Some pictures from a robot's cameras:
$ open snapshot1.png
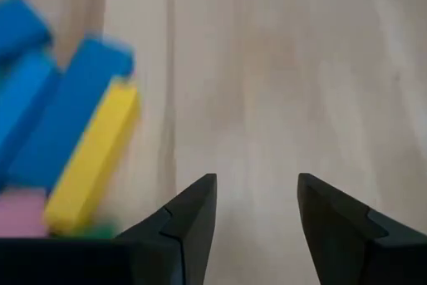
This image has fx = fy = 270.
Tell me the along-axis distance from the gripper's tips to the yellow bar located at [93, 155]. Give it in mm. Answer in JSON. {"result_mm": 24}
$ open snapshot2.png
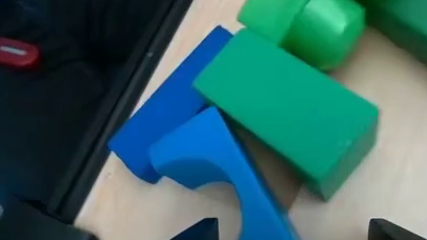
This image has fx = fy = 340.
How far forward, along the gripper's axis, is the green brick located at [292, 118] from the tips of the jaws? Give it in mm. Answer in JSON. {"result_mm": 9}
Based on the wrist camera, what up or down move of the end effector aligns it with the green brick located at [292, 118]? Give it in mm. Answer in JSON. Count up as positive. {"up_mm": 34}
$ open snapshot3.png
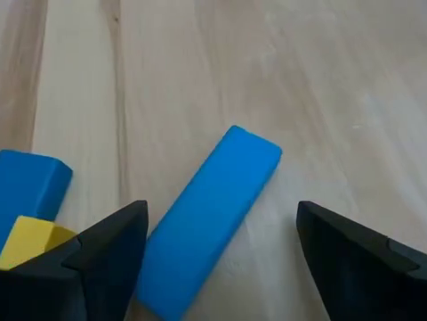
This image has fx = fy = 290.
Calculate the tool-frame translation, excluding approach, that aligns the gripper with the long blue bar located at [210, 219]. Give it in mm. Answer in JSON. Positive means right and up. {"right_mm": -6, "up_mm": -1}
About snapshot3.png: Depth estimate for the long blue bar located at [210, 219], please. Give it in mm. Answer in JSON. {"result_mm": 105}
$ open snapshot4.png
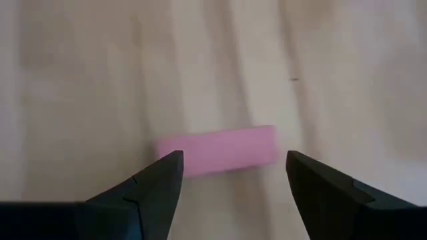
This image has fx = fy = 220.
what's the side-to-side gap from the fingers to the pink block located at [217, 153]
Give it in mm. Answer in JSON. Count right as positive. {"right_mm": -10}
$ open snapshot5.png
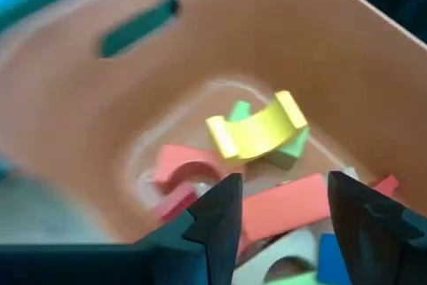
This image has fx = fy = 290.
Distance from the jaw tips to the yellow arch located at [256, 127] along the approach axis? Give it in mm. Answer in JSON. {"result_mm": 81}
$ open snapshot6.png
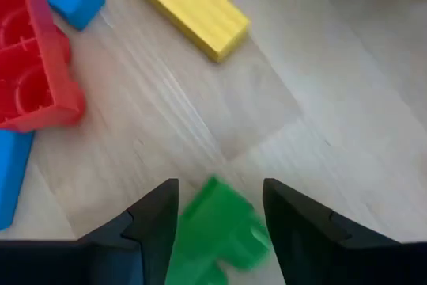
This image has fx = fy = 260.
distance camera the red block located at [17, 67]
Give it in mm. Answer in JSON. {"result_mm": 116}
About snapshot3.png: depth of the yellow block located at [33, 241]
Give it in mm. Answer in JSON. {"result_mm": 97}
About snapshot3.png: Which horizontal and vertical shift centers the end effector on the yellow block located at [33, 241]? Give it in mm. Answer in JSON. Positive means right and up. {"right_mm": -65, "up_mm": -3}
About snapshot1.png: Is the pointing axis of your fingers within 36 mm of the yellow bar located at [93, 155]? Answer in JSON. {"result": false}
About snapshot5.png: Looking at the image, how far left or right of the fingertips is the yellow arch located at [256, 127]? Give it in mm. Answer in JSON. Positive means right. {"right_mm": -10}
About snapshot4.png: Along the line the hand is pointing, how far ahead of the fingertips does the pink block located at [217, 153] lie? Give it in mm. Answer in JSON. {"result_mm": 29}
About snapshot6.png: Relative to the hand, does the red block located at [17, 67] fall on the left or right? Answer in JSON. {"result": "left"}
